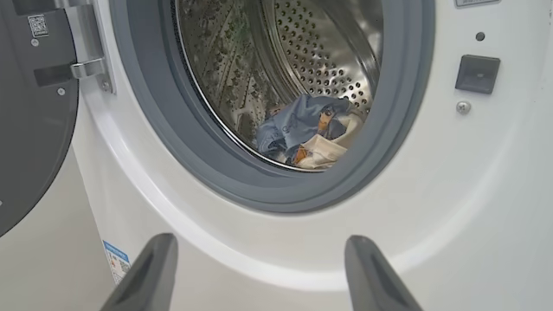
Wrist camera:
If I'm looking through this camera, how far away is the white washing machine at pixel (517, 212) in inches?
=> 10.8 inches, roughly.
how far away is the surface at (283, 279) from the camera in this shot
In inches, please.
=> It's about 17.5 inches away.
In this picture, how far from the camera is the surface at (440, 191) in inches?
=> The surface at (440, 191) sits about 12.5 inches away.
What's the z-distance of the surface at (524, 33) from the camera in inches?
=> I'd estimate 9.8 inches.
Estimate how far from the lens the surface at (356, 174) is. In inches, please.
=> Somewhere near 14.1 inches.
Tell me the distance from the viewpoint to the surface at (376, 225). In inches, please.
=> 14.4 inches.
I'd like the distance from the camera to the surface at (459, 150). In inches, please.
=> Looks like 11.7 inches.
